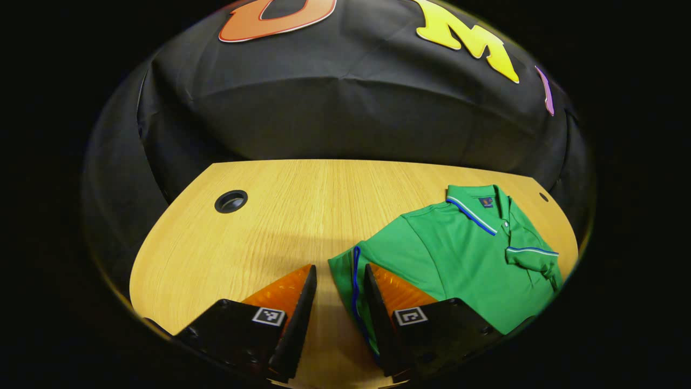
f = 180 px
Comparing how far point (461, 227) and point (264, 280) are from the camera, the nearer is point (264, 280).
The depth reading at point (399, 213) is 21 centimetres.
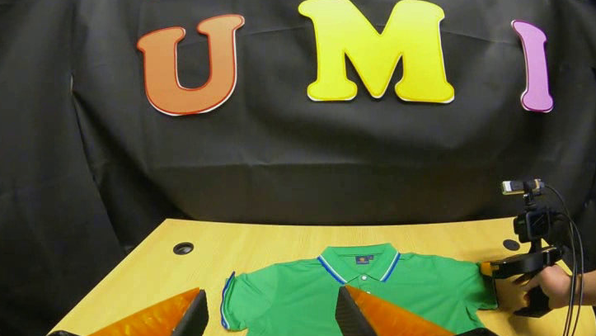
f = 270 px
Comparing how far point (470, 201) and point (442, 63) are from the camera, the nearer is point (442, 63).
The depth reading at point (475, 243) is 50 centimetres.
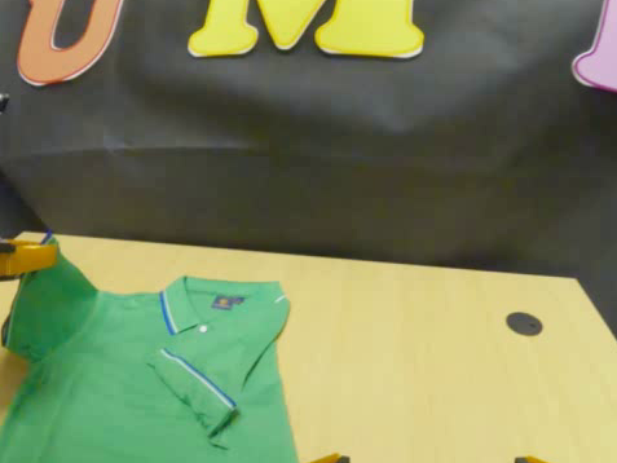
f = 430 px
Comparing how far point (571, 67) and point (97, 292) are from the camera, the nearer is point (571, 67).
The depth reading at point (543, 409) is 33 centimetres.
